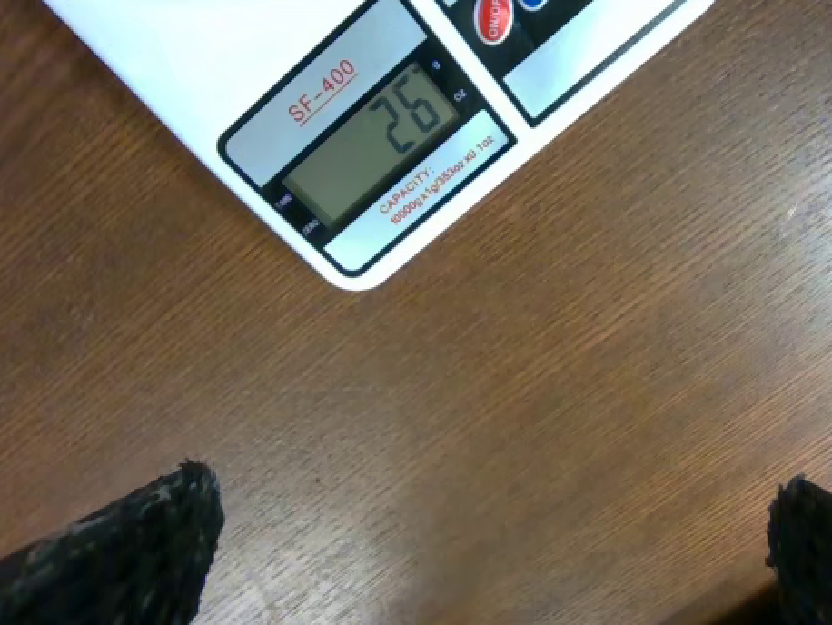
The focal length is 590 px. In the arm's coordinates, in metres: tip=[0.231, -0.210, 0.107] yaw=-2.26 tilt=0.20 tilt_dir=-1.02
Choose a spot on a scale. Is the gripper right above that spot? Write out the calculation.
Scale: pixel (362, 89)
Going straight down, the gripper lands at: (482, 305)
Gap right in the picture ≈ -0.034 m
Gap up in the picture ≈ 0.070 m
Picture right, in the arm's axes = (cos(yaw), sin(yaw)) = (cos(-2.26), sin(-2.26)) = (-0.636, -0.772)
Picture up, in the arm's axes = (-sin(yaw), cos(yaw)) = (0.772, -0.636)
Move = gap right · picture right + gap up · picture up = -0.034 · (-0.636, -0.772) + 0.070 · (0.772, -0.636) = (0.076, -0.018) m
Goal = tip + move = (0.231, -0.210) + (0.076, -0.018) = (0.307, -0.228) m
Distance to move = √(0.076² + (-0.018)²) = 0.078 m
Lined up (within 0.02 m)? 0.078 ≥ 0.02, so no
